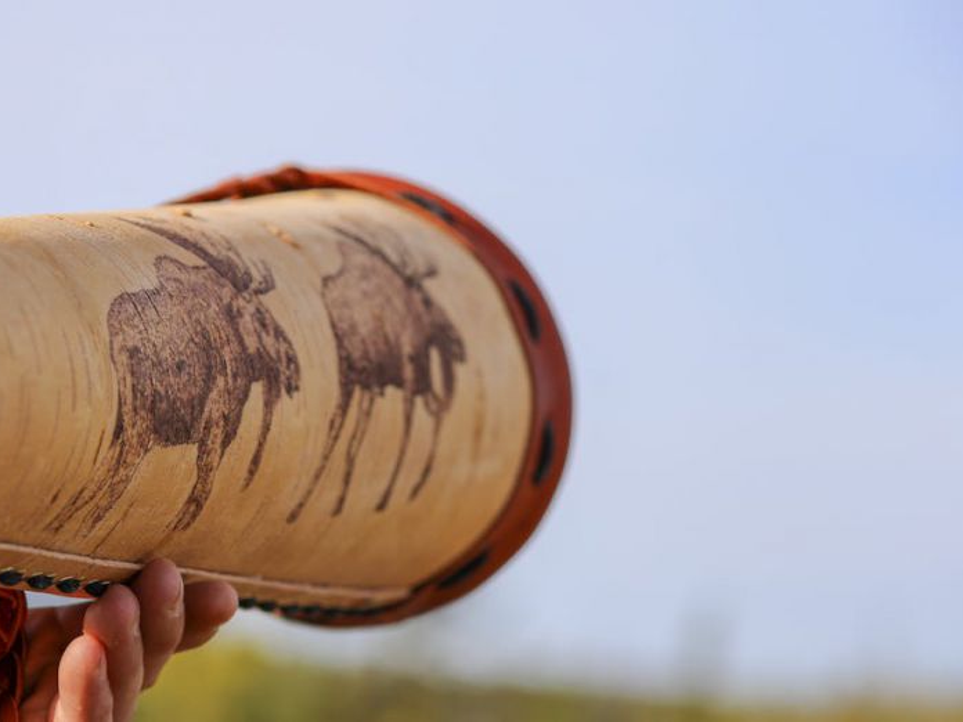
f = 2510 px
(1) quick check: the handcrafted horn near [228, 400] or the leather rim near [537, 357] closer to cam?
Solution: The handcrafted horn.
(2) How far off is pixel [455, 354] from whoever took this picture? A rough figure will do. Spell it out.
Solution: Seven hundred thirty-two millimetres.
(3) Which is more close to camera, pixel [374, 358] or pixel [179, 389]?
Solution: Pixel [179, 389].
(4) Based on this photo, what's the distance between the handcrafted horn near [228, 400] and the leather rim near [537, 357]? A rough figure will do. Spell it out.
Solution: One hundred ninety-six millimetres.
(5) Pixel [145, 415] is how far from the camera? A rough figure will do. Spell it out.
Solution: Five hundred seventy-four millimetres.
